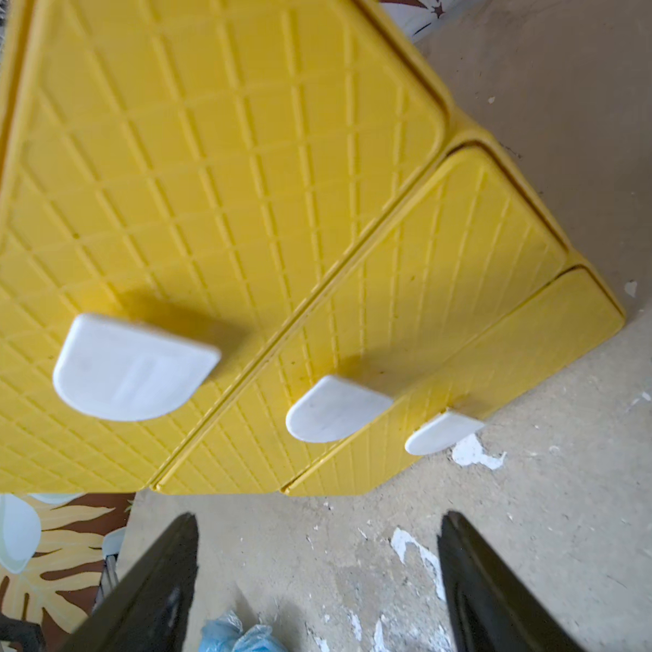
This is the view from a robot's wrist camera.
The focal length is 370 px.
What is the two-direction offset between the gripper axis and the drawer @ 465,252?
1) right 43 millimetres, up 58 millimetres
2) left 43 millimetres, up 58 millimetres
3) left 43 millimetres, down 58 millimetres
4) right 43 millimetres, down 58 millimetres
1
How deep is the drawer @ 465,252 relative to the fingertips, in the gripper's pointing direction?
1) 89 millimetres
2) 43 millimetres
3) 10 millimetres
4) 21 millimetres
2
